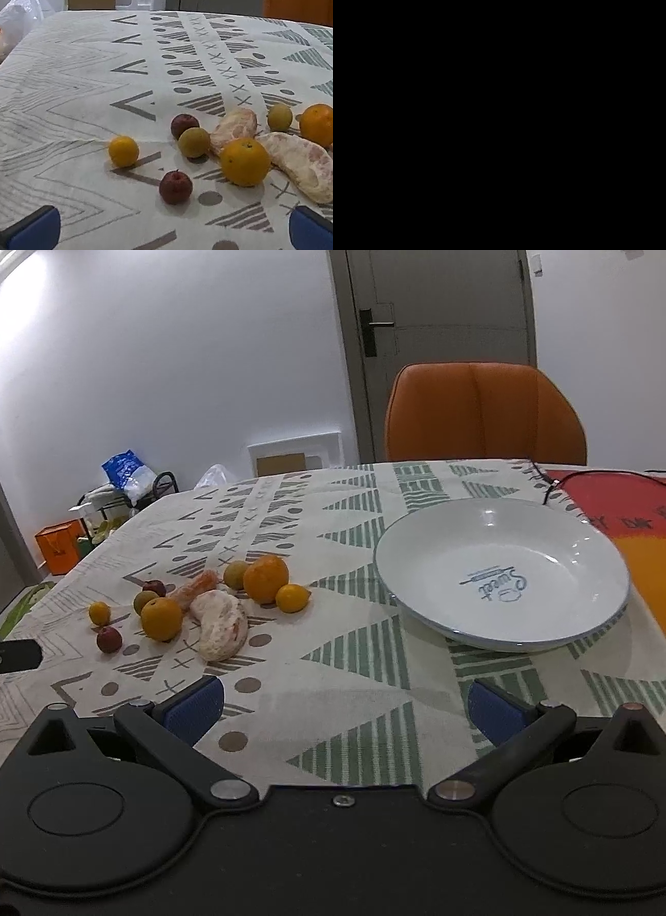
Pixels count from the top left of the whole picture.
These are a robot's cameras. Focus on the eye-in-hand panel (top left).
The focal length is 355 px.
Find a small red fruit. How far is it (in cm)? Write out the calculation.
Location: (176, 187)
Edge pixels: (176, 170), (176, 205)
Apparent size = 205 - 170 = 35 px
Physical size ≈ 2.6 cm
Distance = focal length * physical size / apparent size = 355 * 2.6 / 35 = 26.4 cm
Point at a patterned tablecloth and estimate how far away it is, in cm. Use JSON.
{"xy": [85, 102], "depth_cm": 34.5}
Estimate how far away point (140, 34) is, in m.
0.500
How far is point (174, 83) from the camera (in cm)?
38.5
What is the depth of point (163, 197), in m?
0.254
